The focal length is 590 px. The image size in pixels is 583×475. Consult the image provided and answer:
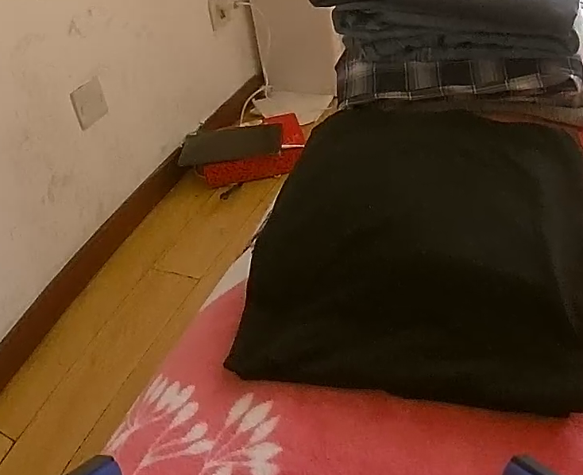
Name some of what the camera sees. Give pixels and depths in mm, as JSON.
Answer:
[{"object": "black folded garment", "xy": [426, 265], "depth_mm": 344}]

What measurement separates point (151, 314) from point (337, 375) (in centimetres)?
81.8

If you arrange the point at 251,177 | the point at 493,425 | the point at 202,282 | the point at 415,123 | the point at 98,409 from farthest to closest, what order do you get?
the point at 251,177 > the point at 202,282 > the point at 98,409 > the point at 415,123 > the point at 493,425

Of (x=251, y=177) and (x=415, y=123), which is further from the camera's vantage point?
(x=251, y=177)

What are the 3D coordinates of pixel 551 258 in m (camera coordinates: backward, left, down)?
(-0.332, -0.157, 0.010)

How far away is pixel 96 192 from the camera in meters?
1.205

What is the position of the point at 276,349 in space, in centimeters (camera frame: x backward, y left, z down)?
(-35.3, 0.9, 6.8)

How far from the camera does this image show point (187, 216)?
4.311 ft

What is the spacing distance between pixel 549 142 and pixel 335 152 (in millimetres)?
166

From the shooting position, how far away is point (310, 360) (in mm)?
344

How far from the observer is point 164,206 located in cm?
136.0

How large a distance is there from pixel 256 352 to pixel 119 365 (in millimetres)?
727

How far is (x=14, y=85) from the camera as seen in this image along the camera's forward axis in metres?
0.968

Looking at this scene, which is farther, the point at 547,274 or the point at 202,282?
the point at 202,282

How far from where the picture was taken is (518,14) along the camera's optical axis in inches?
18.39

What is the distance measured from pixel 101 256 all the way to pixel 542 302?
1.057m

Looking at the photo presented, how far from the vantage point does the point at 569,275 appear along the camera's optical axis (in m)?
0.327

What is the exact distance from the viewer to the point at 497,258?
0.335 meters
